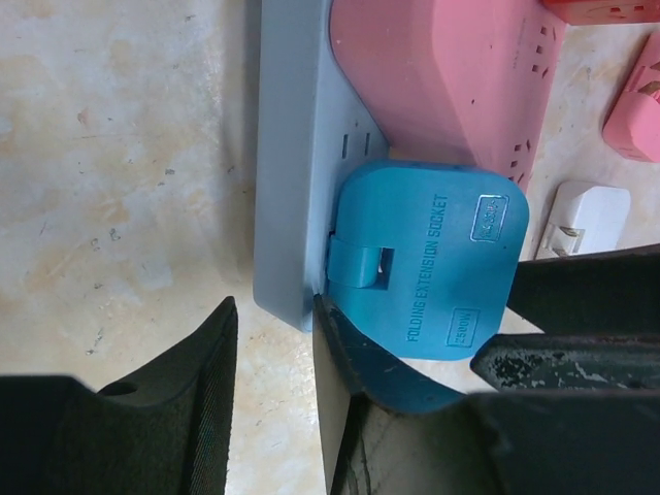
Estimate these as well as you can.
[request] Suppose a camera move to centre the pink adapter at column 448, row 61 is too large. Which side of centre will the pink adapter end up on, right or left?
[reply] left
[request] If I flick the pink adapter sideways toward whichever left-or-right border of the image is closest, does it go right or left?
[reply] right
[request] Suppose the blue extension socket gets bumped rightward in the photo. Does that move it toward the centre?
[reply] no
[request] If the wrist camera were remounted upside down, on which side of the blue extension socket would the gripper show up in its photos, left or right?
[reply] right
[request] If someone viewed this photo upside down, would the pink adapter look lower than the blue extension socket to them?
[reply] yes
